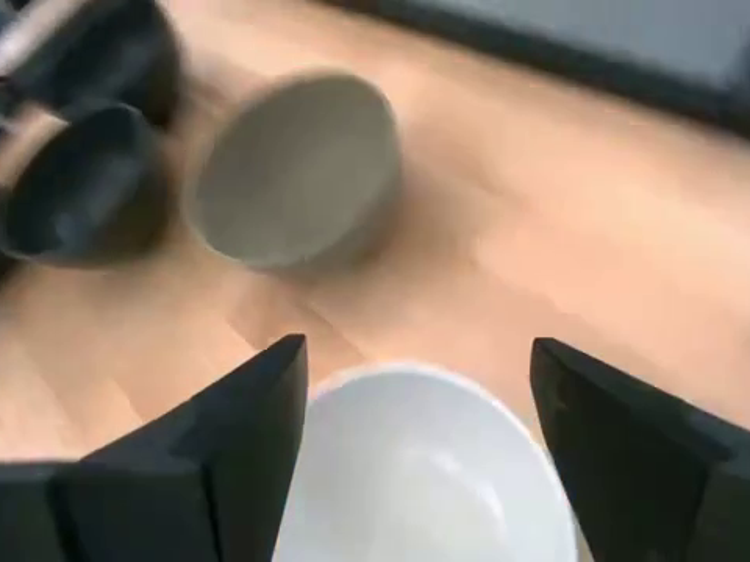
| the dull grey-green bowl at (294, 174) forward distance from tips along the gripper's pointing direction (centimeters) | 30.0 |
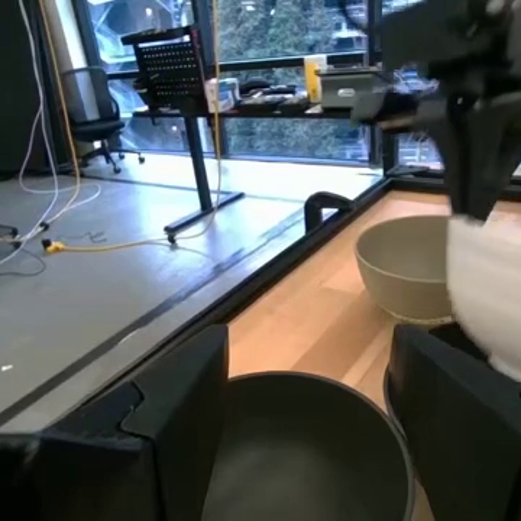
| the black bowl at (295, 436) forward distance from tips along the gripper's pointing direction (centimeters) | 15.1 |
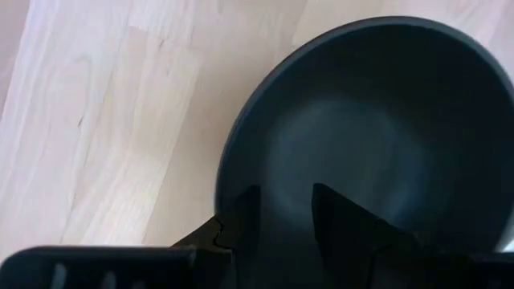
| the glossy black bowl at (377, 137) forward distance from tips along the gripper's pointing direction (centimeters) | 5.1 |
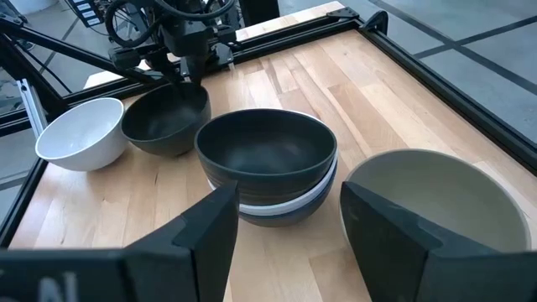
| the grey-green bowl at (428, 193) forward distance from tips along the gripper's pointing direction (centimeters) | 17.5 |
